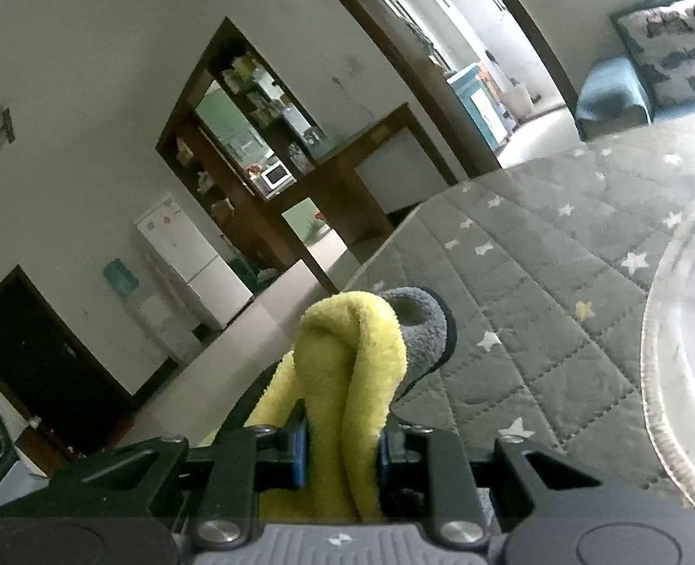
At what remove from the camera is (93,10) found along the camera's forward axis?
214.2cm

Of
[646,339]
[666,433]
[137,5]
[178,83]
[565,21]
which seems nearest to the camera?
[666,433]

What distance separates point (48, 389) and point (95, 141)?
8.883 feet

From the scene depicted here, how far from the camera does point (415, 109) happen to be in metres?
2.22

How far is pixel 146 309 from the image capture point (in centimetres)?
396.7

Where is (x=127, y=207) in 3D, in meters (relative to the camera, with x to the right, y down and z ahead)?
(-2.308, -0.820, 3.890)

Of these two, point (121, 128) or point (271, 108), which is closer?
point (271, 108)

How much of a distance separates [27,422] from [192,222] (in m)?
2.86

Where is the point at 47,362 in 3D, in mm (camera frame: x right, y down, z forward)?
(-3190, 795, 3504)

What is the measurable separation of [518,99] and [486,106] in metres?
0.69

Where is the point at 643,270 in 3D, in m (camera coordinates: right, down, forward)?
(0.205, -0.012, 0.233)

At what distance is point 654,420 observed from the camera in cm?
15.2

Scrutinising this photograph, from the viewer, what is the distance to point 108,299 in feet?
12.44

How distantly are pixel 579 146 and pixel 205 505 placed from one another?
22.35 inches

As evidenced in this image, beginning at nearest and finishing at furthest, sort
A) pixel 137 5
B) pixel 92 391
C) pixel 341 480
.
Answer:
pixel 341 480, pixel 137 5, pixel 92 391

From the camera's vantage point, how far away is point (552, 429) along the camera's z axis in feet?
0.64

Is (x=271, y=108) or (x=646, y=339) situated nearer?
(x=646, y=339)

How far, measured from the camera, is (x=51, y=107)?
9.018 ft

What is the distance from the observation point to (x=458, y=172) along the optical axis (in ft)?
7.71

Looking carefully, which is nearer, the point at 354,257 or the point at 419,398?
the point at 419,398

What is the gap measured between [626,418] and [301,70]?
2763 millimetres

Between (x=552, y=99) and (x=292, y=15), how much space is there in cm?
247.8

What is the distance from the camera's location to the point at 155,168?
406.0 cm
